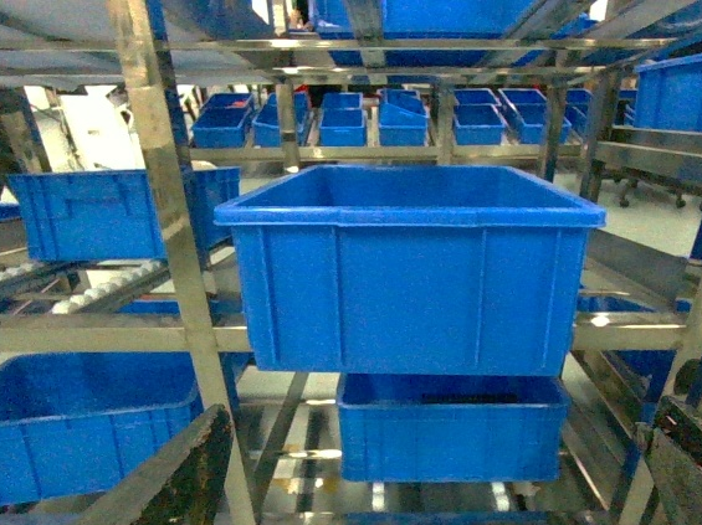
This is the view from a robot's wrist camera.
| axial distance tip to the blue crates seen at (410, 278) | 34.0 cm |
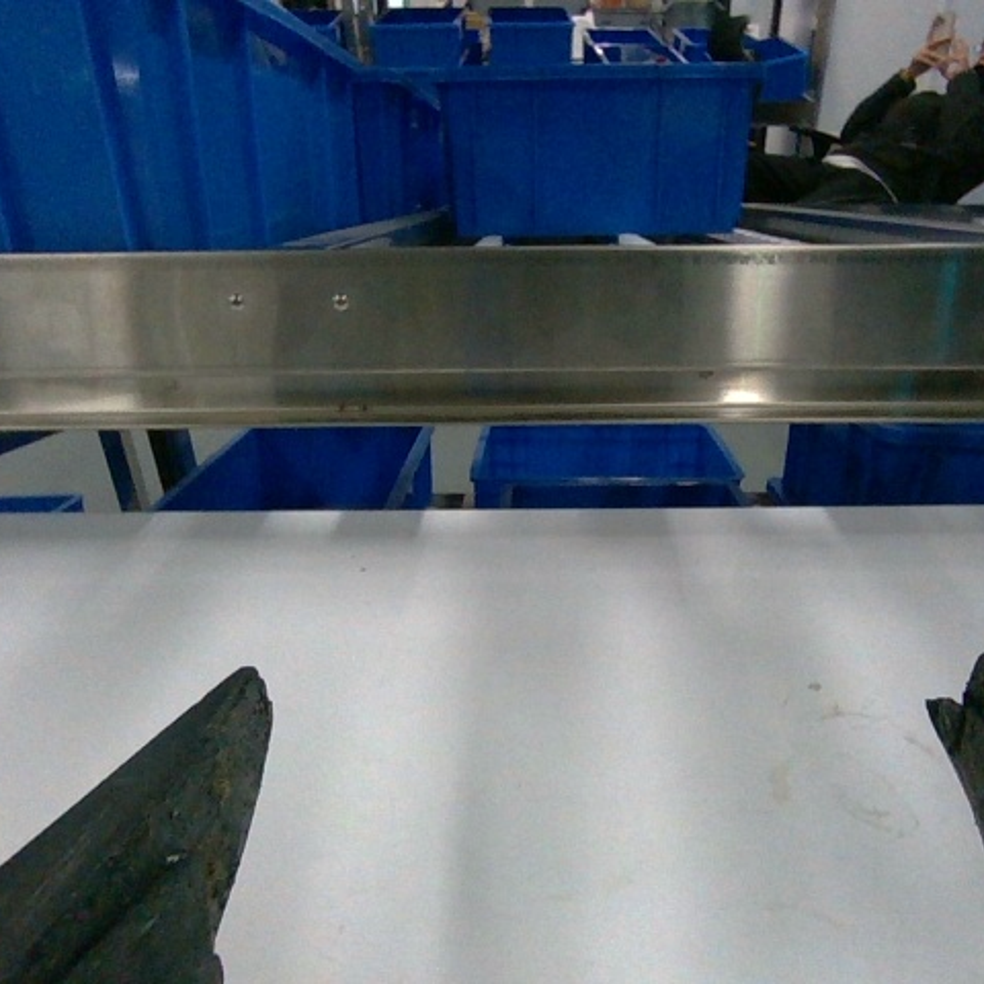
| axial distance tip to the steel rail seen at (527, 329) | 37.3 cm |
